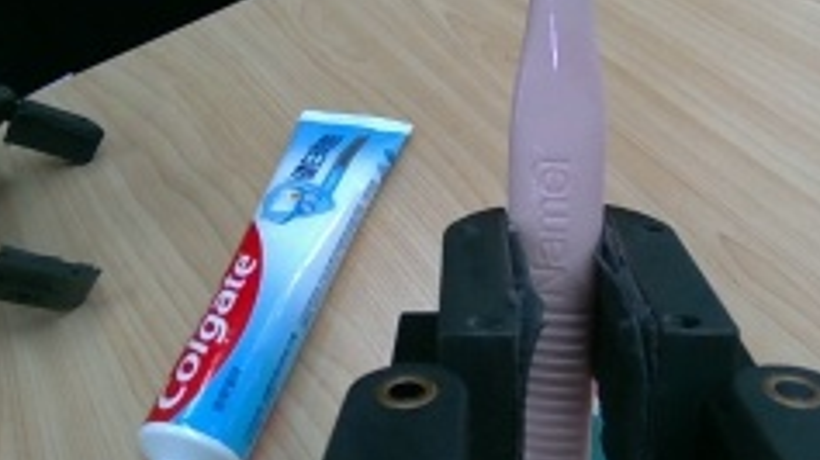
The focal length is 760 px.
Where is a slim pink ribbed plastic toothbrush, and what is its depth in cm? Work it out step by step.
Position in the image: (555, 143)
Opposite edges: (515, 227), (601, 229)
Size in pixels = sqrt((601 - 515)^2 + (229 - 227)^2) = 86 px
True size ≈ 1.1 cm
Depth = focal length * true size / size in pixels = 760 * 1.1 / 86 = 9.7 cm
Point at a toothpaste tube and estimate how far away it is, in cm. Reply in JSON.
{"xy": [230, 371], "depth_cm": 26.6}
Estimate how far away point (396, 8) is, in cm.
45.5
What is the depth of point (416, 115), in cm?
39.2
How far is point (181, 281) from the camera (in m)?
0.336
